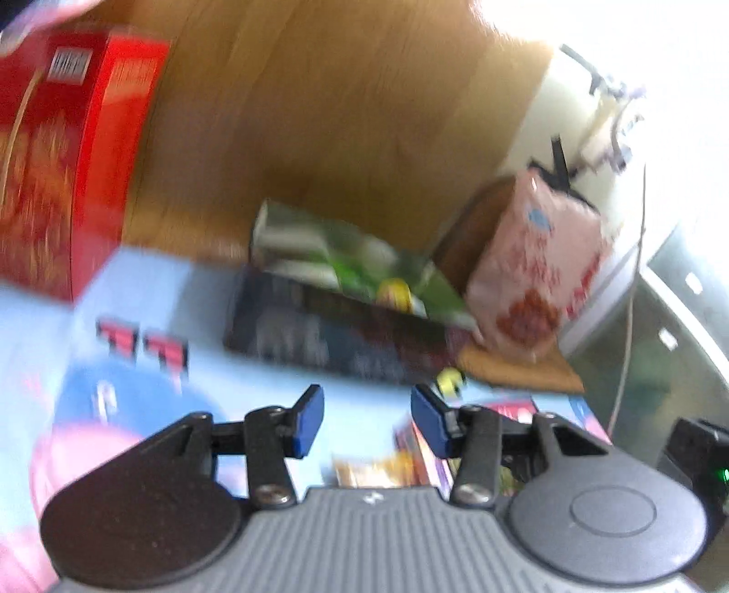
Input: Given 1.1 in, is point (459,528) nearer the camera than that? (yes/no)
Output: no
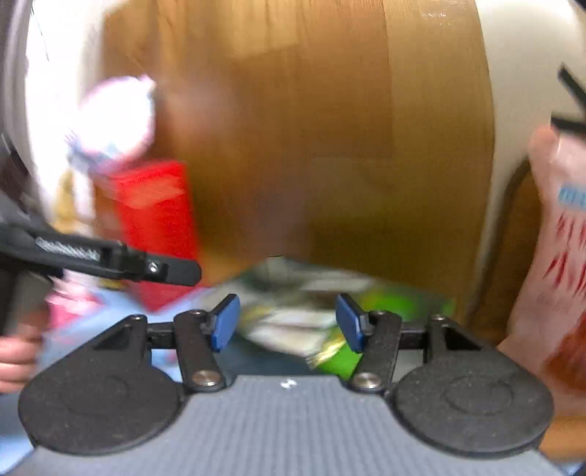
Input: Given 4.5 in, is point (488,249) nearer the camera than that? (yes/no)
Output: no
